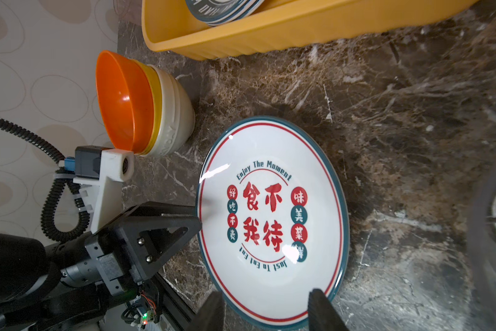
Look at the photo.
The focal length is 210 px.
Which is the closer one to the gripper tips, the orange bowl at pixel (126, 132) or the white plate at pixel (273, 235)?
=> the white plate
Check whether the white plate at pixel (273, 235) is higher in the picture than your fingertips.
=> yes
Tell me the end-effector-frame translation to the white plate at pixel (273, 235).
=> right 1.0 cm / down 5.8 cm / forward 11.2 cm
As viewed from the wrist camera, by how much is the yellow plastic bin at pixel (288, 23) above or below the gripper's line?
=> up 11.4 cm
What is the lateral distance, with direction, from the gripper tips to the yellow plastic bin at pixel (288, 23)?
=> right 1.6 cm
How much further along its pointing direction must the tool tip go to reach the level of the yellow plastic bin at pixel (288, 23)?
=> 10.3 cm
